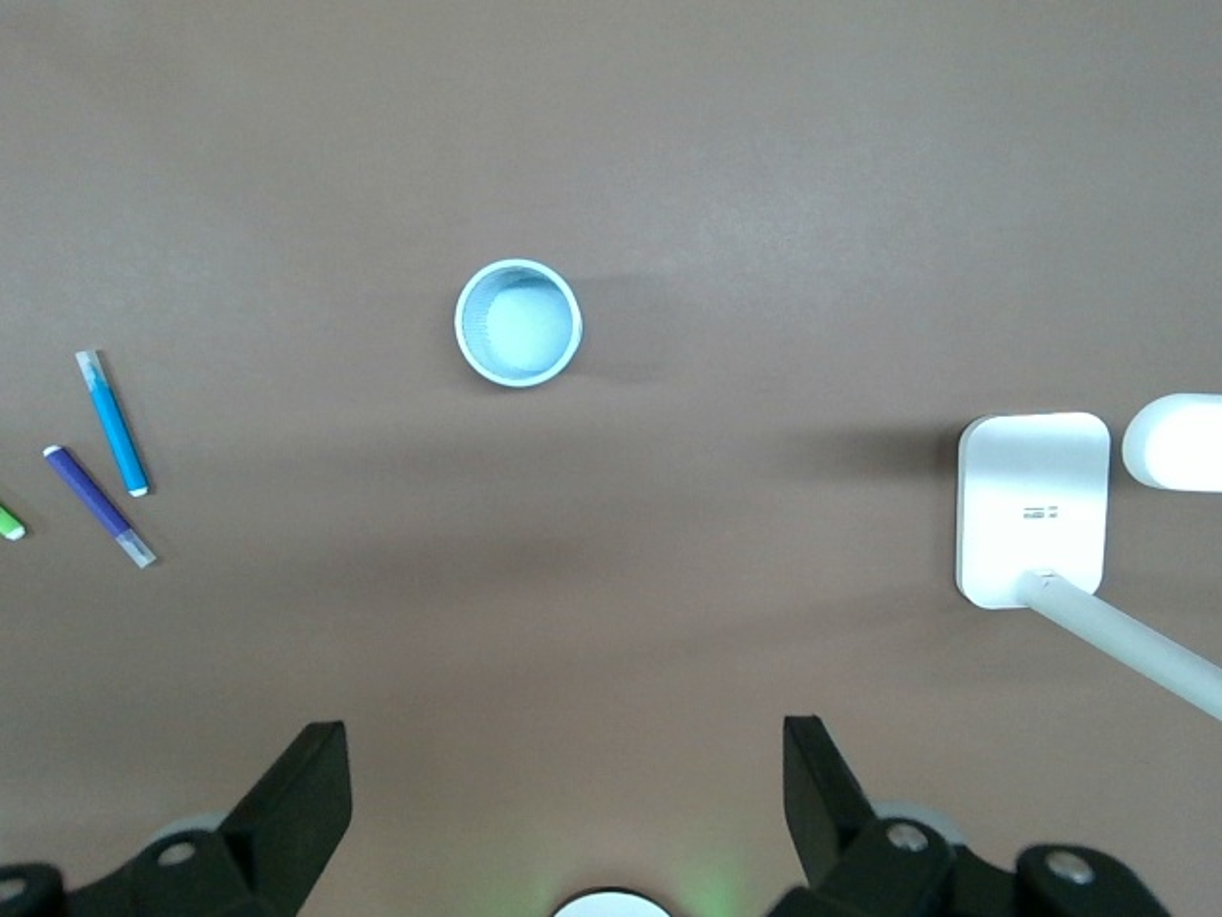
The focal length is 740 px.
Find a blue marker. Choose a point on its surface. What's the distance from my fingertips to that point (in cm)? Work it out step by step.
Where the fingertips would meet: pixel (566, 730), depth: about 16.4 cm
Blue marker: pixel (90, 367), depth: about 63.6 cm
Forward = object depth - fingertip depth = 63.6 - 16.4 = 47.2 cm
Right of the fingertips: about -44.6 cm
Down from the fingertips: about -14.1 cm
Straight-line distance = sqrt(forward^2 + right^2 + down^2) = sqrt(47.2^2 + (-44.6)^2 + (-14.1)^2) = 66.5 cm
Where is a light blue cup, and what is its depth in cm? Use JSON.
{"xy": [516, 316], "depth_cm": 61.3}
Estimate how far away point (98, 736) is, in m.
0.711
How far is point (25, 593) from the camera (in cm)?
68.6
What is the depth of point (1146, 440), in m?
0.306
